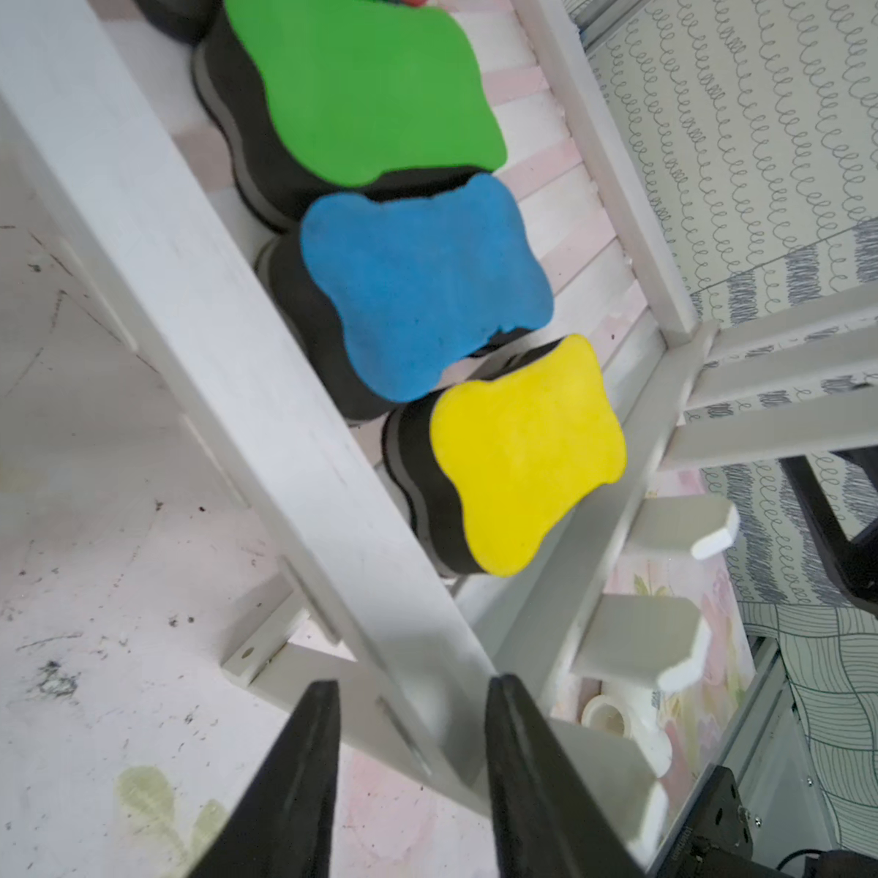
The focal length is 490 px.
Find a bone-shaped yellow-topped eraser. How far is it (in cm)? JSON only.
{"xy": [525, 448], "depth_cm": 12.4}
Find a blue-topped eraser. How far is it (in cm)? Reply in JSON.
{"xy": [419, 289], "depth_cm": 11.2}
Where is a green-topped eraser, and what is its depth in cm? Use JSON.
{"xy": [366, 83], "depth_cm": 11.2}
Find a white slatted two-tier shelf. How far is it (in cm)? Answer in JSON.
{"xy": [191, 304], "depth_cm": 7.3}
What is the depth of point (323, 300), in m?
0.10
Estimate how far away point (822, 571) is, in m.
0.54
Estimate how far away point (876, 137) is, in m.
0.45
